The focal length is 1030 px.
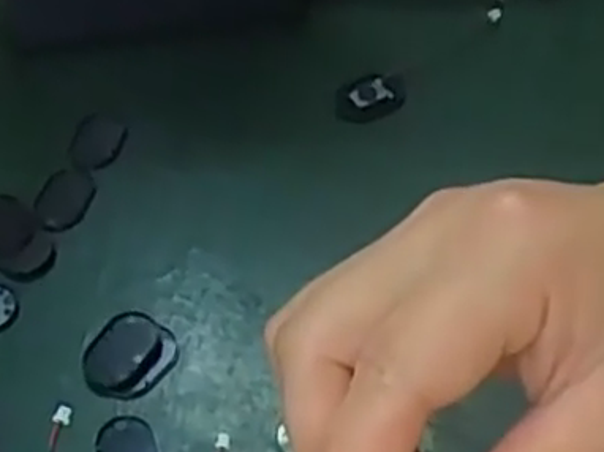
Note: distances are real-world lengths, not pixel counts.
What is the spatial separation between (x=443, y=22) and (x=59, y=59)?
0.532 ft

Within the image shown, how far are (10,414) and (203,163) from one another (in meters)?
0.117

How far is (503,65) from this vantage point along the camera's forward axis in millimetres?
423

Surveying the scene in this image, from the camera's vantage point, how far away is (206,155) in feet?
1.274

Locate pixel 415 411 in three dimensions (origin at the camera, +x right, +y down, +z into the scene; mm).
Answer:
(22, 36, 199)

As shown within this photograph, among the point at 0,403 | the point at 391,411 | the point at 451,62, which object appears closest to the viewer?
the point at 391,411

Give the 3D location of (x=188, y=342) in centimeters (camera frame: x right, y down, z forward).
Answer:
(-3.8, 3.9, 34.4)

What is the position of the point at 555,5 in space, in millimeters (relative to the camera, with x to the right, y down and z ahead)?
(110, -96, 449)

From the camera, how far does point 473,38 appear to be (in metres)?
0.429

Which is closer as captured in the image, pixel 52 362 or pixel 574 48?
pixel 52 362

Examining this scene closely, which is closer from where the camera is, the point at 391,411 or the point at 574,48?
the point at 391,411

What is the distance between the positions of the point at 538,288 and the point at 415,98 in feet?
0.716

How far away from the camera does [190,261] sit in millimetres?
360

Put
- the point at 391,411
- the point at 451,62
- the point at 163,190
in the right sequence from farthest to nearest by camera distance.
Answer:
the point at 451,62 > the point at 163,190 > the point at 391,411

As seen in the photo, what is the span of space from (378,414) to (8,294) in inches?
7.76

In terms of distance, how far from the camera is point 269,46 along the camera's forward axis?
1.416 ft

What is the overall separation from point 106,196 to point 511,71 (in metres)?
0.171

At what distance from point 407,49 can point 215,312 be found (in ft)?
0.479

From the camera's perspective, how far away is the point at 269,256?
1.181 feet

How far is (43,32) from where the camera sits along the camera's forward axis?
41.7cm

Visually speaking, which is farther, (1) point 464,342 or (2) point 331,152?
(2) point 331,152

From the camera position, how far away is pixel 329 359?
21.4cm

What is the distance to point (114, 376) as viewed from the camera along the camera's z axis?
334 mm
